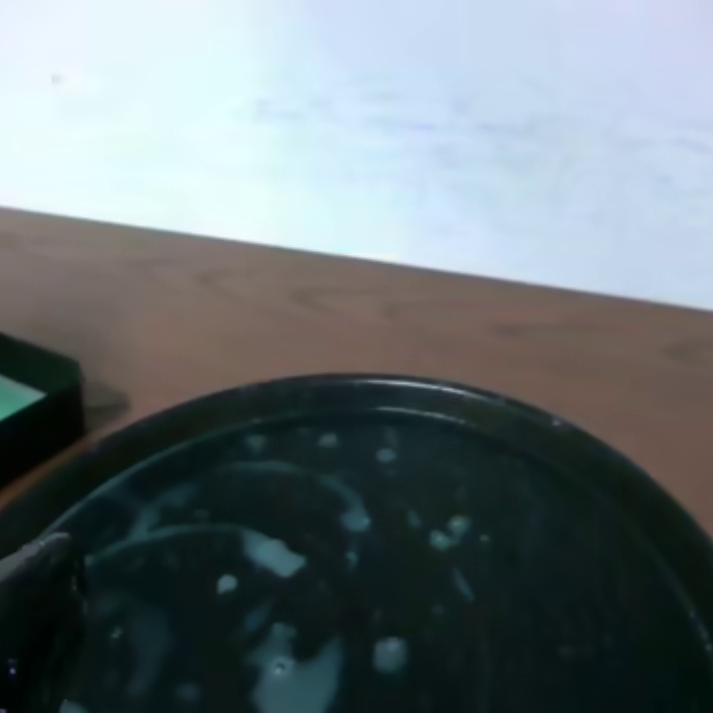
left or right from the jaws to the tray at (359, 535): Left
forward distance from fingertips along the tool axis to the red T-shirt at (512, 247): No red T-shirt in view
